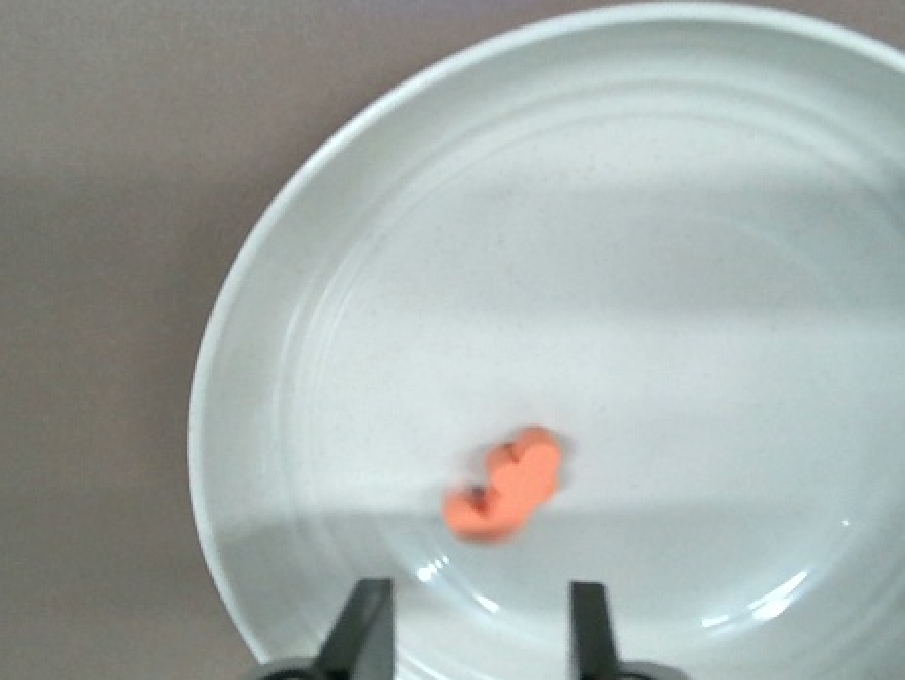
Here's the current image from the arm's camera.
the beige plate at column 694, row 257 relative to gripper: Right by 0.05 metres, up by 0.08 metres and forward by 0.02 metres
